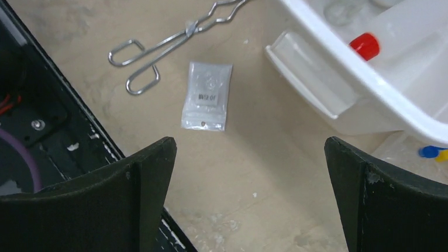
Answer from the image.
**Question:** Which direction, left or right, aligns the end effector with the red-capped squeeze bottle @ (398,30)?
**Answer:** Right.

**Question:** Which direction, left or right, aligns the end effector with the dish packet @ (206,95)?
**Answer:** Left.

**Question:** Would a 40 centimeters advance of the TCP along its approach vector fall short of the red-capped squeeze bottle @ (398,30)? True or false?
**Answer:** False.

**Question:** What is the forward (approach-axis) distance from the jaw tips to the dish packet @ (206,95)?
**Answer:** 0.15 meters.

